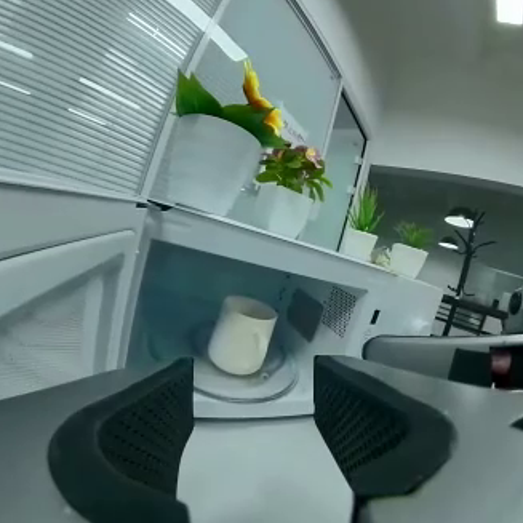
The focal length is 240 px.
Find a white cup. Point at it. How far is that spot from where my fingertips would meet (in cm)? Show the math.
Where the fingertips would meet: pixel (273, 351), depth ≈ 11.0 cm
White cup: pixel (243, 331), depth ≈ 30.4 cm
Forward = object depth - fingertip depth = 30.4 - 11.0 = 19.4 cm
Right of the fingertips ≈ -2.6 cm
Down from the fingertips ≈ 6.6 cm
Distance = √(forward² + right² + down²) = √(19.4² + (-2.6)² + 6.6²) = 20.7 cm
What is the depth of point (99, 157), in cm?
67.1
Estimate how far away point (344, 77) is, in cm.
167.5
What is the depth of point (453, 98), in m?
2.02
